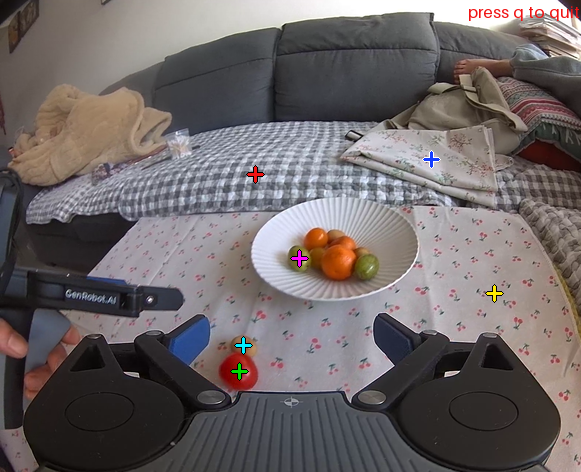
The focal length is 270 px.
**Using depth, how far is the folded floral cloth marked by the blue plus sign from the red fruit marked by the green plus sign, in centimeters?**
About 50.6cm apart.

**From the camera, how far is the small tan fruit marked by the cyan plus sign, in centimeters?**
Roughly 25.7cm from the viewpoint.

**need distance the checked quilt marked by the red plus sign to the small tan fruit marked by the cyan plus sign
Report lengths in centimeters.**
The distance is about 35.8cm.

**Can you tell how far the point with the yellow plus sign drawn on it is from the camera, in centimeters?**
The camera is 26.2cm from the point with the yellow plus sign drawn on it.

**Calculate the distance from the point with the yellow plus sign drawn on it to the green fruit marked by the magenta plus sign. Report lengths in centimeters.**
It comes to 25.2cm.

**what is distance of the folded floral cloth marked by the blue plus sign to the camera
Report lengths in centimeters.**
Looks like 48.7cm.

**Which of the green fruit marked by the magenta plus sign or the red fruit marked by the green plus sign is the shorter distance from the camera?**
The red fruit, I think.

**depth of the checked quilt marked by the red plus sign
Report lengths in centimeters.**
That's 52.9cm.

